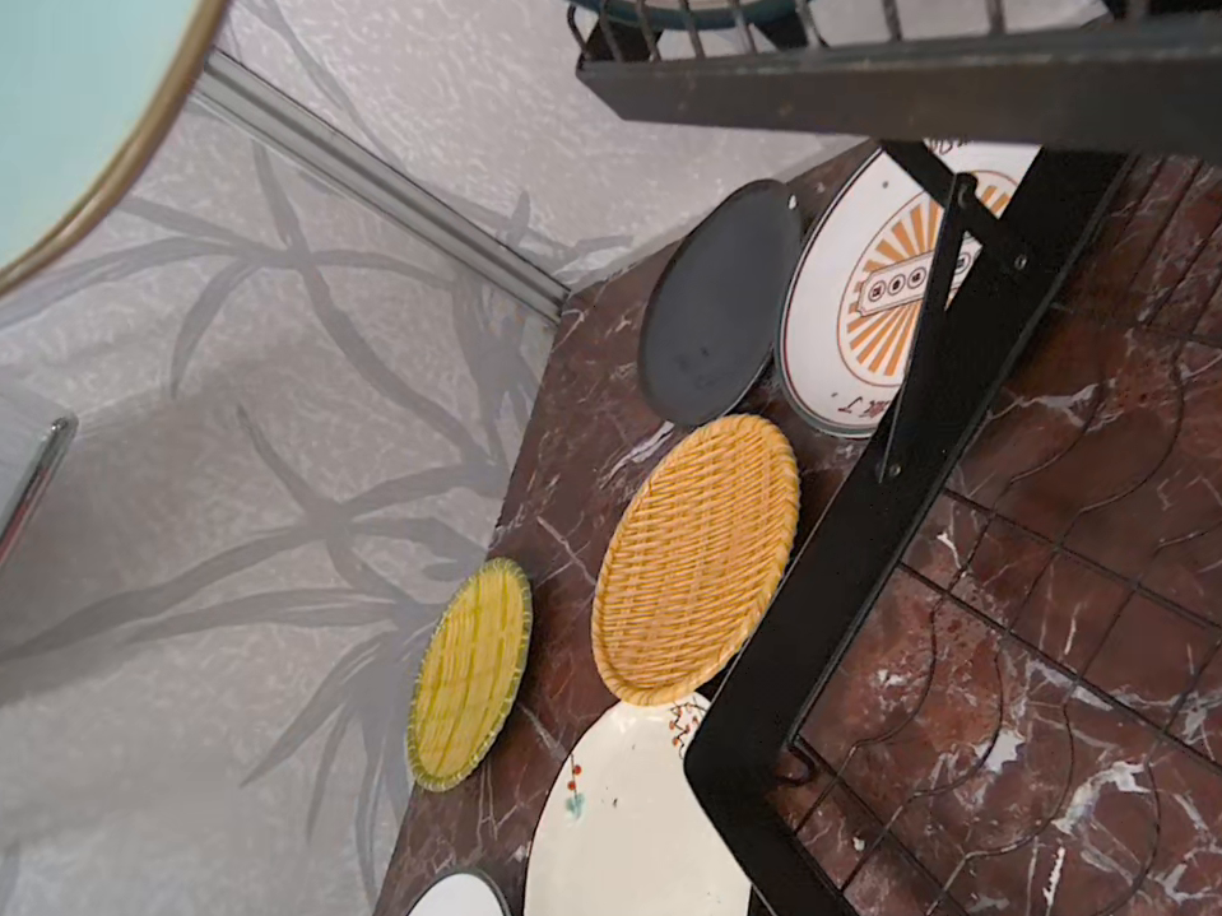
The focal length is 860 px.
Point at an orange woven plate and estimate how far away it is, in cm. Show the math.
Pixel: (707, 529)
Opposite edges: (619, 697), (771, 425)
Apparent size = √((771 − 619)² + (697 − 425)²) = 312 px
Physical size ≈ 17.7 cm
Distance = focal length × physical size / apparent size = 860 × 17.7 / 312 = 48.8 cm
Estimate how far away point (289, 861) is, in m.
0.76
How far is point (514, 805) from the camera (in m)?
0.61
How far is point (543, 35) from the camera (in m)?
0.62
